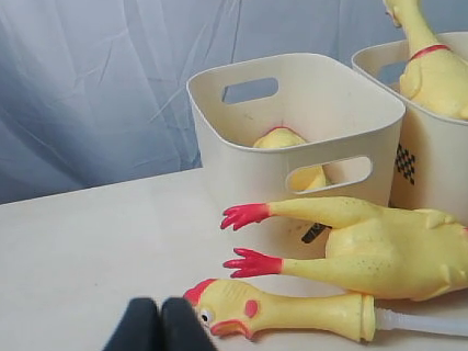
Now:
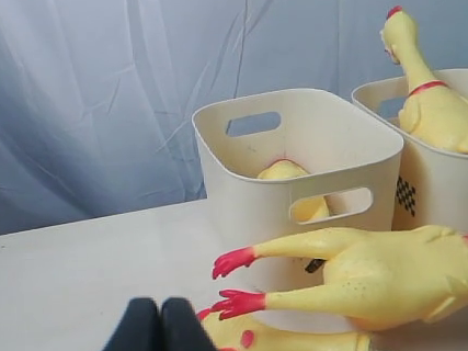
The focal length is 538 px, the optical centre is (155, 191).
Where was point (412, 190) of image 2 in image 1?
[412, 158]
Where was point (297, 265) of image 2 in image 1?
[294, 235]
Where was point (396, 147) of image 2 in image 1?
[396, 114]
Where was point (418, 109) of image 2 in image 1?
[419, 74]
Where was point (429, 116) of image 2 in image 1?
[430, 82]
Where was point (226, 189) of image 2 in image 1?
[222, 158]
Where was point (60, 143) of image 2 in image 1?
[52, 111]
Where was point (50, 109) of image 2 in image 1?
[42, 76]
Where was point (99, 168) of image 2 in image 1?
[92, 137]
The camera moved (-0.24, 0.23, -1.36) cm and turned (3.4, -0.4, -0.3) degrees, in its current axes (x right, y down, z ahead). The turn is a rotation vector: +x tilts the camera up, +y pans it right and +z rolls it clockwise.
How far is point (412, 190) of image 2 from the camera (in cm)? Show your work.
In image 1: (412, 158)
Lens distortion: small
With the camera's turn undone = (412, 158) rotated by (-3.4, 0.4, 0.3) degrees = (416, 191)
Disparity in x = 416 - 412 = 4 px, too small to triangulate
Estimated depth ≈ 55.2 cm
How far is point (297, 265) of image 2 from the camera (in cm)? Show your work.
In image 1: (294, 235)
Lens distortion: small
With the camera's turn undone = (294, 235) rotated by (-3.4, 0.4, 0.3) degrees = (299, 268)
Disparity in y = 268 - 265 = 3 px, too small to triangulate
Estimated depth ≈ 53.5 cm
